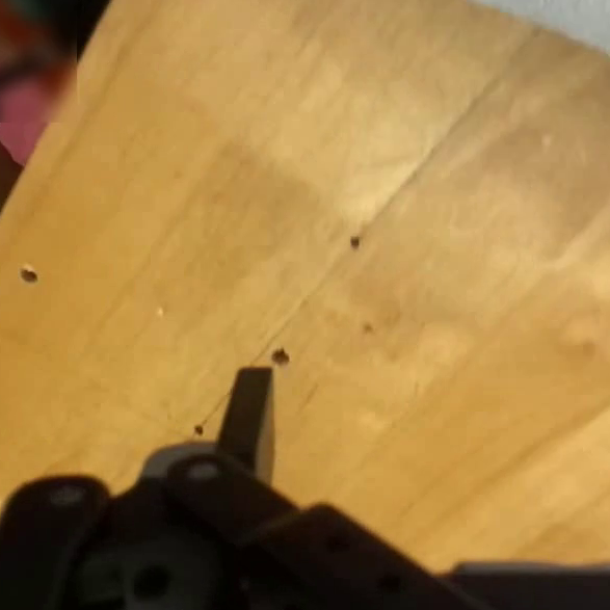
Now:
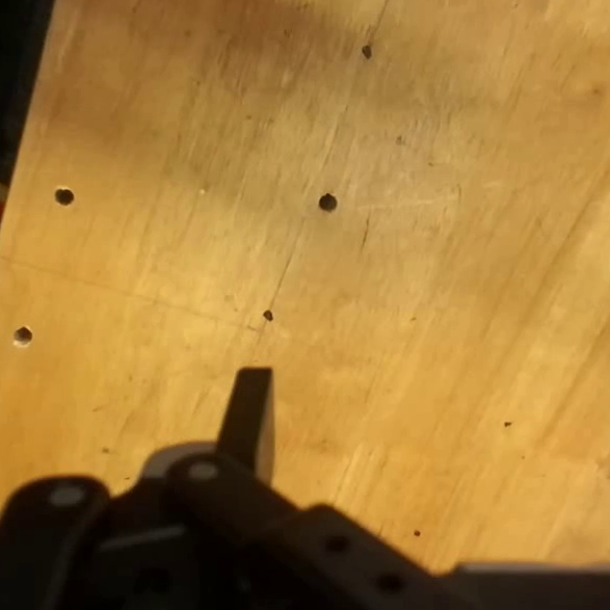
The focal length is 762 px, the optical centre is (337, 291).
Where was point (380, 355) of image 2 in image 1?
hidden
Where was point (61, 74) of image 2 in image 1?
[47, 173]
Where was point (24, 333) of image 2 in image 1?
out of view
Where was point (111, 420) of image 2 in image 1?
[35, 464]
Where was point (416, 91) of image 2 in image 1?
[396, 292]
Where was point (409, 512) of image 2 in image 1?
out of view
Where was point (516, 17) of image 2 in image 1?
[522, 258]
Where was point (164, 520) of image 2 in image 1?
on the gripper
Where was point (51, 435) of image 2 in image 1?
out of view
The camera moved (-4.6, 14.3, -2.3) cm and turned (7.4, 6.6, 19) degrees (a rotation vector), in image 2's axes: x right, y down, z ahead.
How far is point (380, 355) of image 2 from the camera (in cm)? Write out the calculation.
In image 1: hidden, so can't triangulate
Depth by eye ≈ 43.5 cm
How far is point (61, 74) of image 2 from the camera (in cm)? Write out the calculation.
In image 1: (47, 173)
Lens distortion: small
Corrected for the turn = (47, 173) rotated by (-7.4, -6.6, -19) degrees = (-64, 387)
Shift in y = 387 − 74 = 313 px
Pixels from centre = 387 − 291 = 96 px
Depth = (focal length × move down − pixels from centre × move ahead) ÷ shift = (762 × 14.3 − 96 × (-2.3)) ÷ 313 = (10896.6 − (-220.8)) ÷ 313 = 11117.4 ÷ 313 = 35.5 cm
